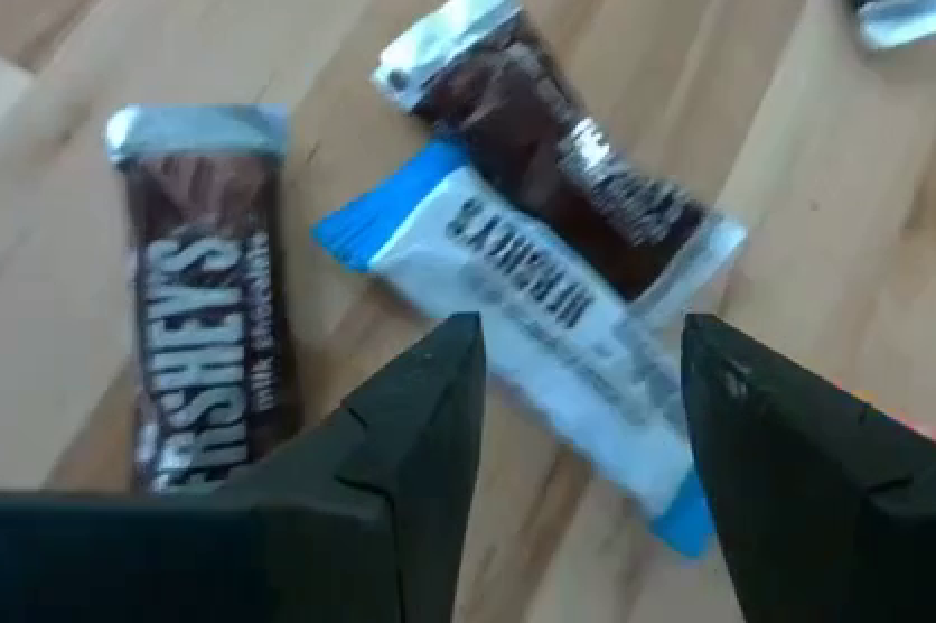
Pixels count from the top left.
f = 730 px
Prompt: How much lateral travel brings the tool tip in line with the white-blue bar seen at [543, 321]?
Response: Left 0.7 cm.

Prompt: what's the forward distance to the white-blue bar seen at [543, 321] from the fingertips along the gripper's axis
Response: 2.4 cm.

